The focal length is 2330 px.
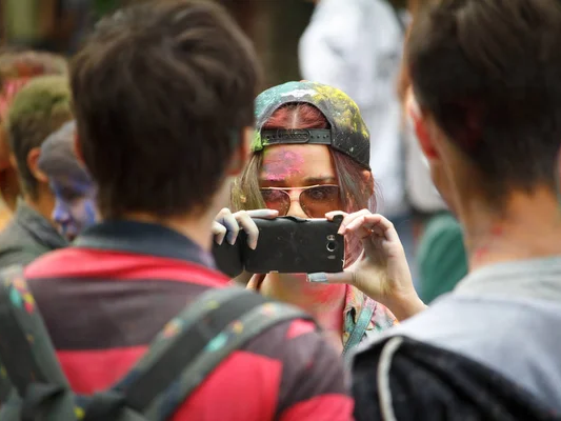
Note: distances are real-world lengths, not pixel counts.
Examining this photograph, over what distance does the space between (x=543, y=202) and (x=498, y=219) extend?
0.08 m

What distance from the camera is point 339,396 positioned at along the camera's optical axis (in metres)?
3.52

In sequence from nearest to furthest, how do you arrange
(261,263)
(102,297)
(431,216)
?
(102,297)
(261,263)
(431,216)

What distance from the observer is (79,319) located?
3.47 metres

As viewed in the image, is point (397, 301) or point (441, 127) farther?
point (397, 301)

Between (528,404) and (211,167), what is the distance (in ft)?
2.00

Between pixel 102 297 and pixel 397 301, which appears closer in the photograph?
pixel 102 297

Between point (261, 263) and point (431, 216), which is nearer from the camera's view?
point (261, 263)

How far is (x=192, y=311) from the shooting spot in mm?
3403

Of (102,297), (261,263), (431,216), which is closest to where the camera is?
(102,297)

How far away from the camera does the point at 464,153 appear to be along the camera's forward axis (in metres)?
3.73

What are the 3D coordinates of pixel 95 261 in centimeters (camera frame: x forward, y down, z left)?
(356, 8, 28)

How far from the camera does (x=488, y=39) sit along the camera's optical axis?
12.0ft

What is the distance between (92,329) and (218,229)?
170 cm

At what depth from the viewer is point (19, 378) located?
3.44 m

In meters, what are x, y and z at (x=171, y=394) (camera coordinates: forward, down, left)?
(3.33, 0.26, 0.16)

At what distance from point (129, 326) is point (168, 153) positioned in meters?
0.28

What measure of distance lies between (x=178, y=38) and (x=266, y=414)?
60cm

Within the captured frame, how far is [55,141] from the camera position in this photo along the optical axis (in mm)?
7715

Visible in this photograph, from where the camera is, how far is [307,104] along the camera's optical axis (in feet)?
20.2

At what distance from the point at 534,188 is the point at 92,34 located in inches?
29.5

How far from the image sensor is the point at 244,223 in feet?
18.1

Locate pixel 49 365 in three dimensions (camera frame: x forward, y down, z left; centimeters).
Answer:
(341, 23, 34)
